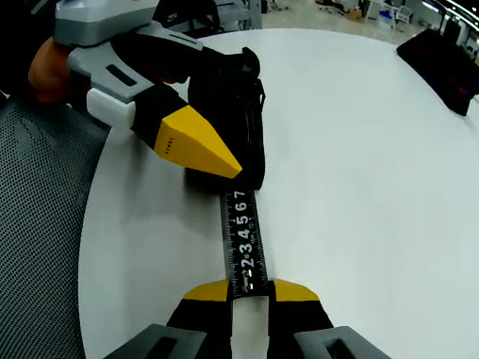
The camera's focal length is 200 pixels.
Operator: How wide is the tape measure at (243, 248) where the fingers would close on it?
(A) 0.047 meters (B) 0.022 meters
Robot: (B)
